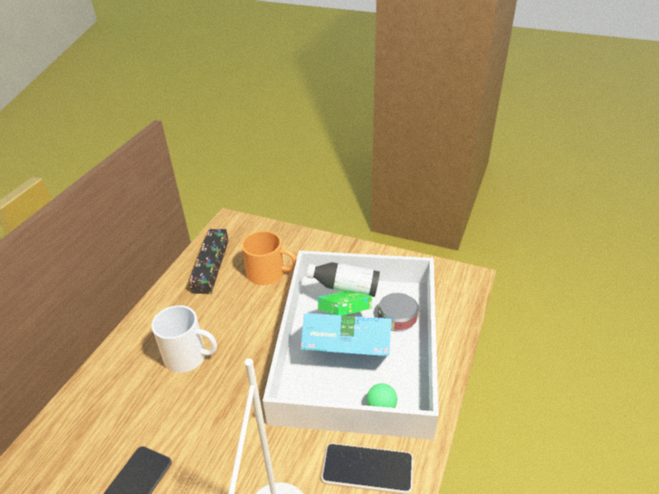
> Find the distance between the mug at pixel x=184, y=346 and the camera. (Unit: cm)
roughly 109.0cm
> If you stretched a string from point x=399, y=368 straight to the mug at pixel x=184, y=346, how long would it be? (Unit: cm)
roughly 42.1cm
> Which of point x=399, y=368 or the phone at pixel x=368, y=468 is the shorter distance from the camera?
the phone at pixel x=368, y=468
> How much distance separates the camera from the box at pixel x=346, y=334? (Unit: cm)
roughly 106.7cm
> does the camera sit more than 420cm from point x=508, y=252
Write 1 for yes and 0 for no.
0
